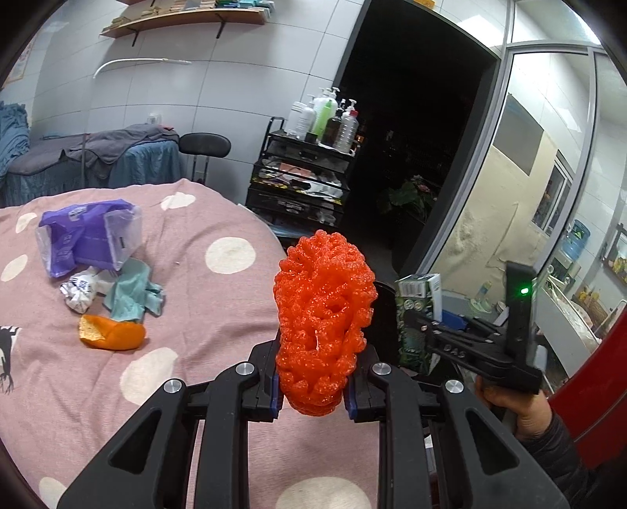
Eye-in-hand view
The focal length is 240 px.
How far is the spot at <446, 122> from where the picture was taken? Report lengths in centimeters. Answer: 212.7
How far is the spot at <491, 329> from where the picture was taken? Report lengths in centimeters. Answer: 21.7
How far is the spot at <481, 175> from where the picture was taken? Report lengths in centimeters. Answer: 127.3
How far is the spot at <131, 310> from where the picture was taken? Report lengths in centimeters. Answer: 21.4
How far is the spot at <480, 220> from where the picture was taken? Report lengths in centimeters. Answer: 146.7
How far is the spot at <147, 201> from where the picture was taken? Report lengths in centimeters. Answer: 34.1
